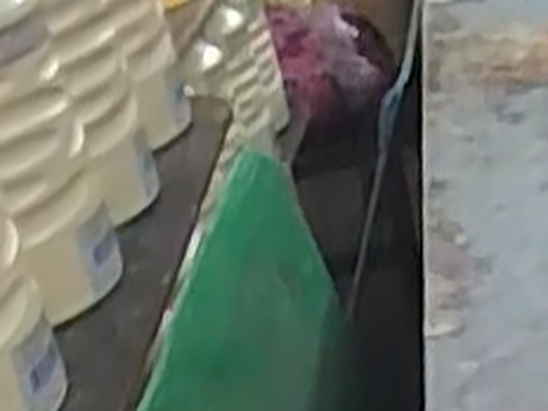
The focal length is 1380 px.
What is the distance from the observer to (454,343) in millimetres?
705

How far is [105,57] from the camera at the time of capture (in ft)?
2.583

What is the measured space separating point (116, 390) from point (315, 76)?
91.6 cm

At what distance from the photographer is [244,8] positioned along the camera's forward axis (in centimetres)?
130.7

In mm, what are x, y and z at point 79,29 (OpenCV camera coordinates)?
(-106, -96, 783)

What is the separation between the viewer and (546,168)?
32.88 inches

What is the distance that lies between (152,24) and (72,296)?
7.76 inches

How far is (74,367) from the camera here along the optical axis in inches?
27.98

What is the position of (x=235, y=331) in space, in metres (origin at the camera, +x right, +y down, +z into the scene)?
(-0.022, 0.073, 0.800)

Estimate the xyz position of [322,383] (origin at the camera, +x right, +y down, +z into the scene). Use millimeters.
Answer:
(29, 107, 824)

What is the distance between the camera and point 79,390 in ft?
2.287

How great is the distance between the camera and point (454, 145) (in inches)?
35.09

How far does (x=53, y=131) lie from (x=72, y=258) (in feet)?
0.226

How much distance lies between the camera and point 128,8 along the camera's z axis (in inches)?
33.03

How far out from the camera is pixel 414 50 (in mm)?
1026
